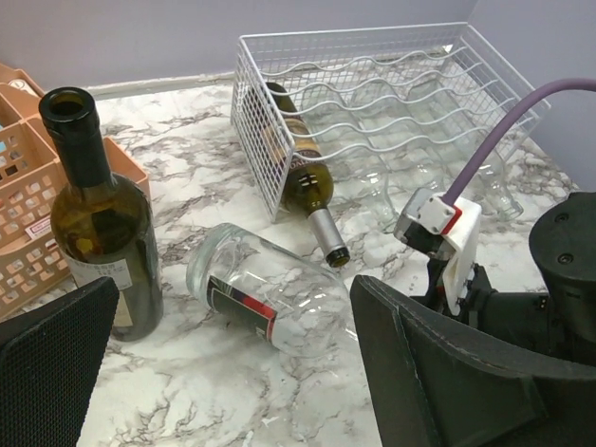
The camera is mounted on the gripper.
How far does the TCP still need to travel forward to reach the level of the wine bottle located at (x=102, y=228), in inches? Roughly is fine. Write numbers in words.
Four inches.
Which way should the end effector shift to line up with the wine bottle located at (x=102, y=228), left or right?
Left.
